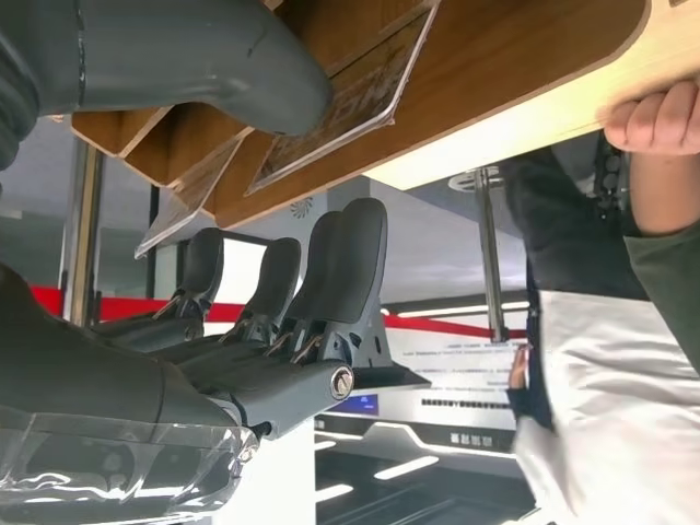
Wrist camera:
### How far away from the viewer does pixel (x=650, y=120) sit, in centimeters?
37.5 centimeters.

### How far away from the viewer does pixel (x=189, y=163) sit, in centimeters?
22.0 centimeters.

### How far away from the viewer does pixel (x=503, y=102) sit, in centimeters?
13.0 centimeters.

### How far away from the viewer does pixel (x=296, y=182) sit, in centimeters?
19.8 centimeters.

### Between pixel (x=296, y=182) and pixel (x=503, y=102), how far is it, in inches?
3.6 inches.

